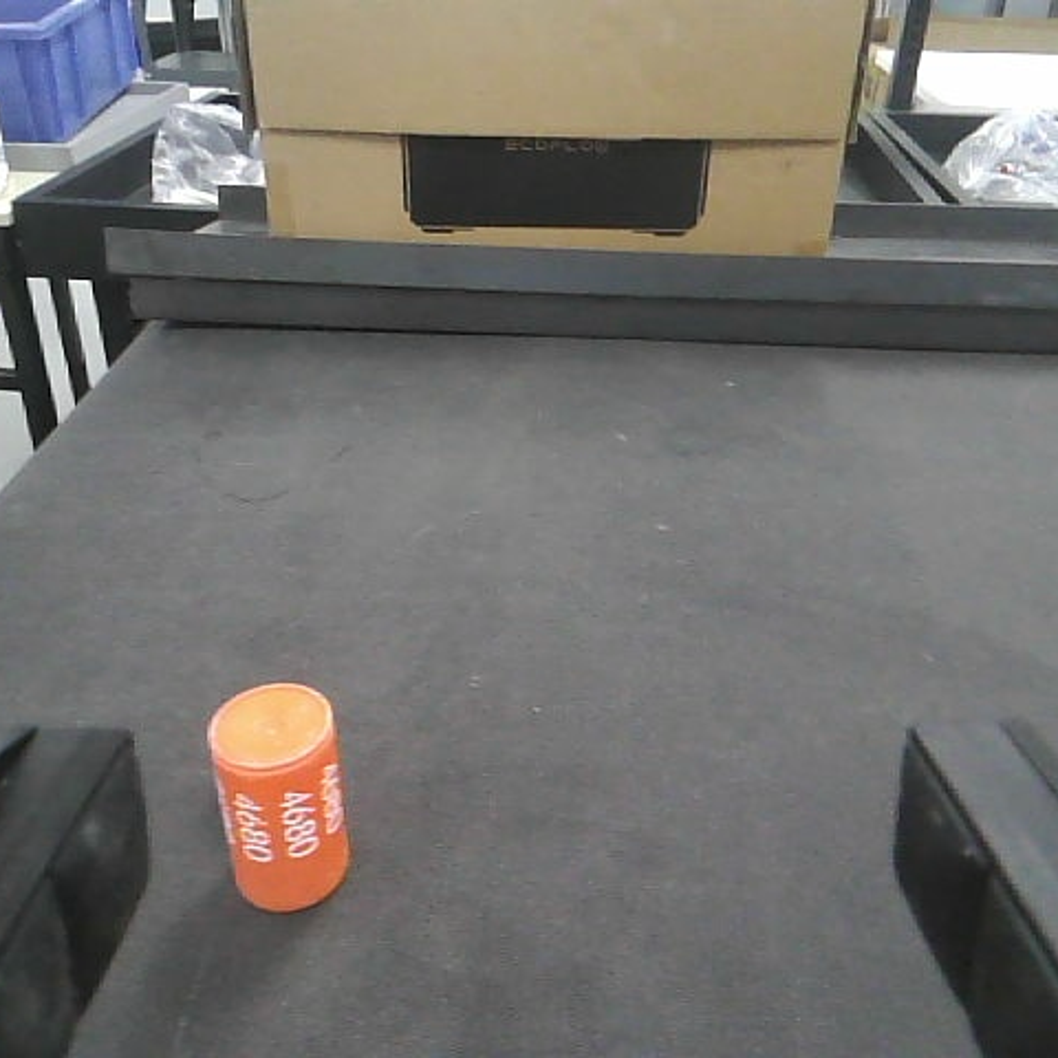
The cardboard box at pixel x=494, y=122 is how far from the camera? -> 83.9 cm
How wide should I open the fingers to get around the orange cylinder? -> 4.4 cm
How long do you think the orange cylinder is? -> 8.7 cm
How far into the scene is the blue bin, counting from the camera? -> 141.7 cm
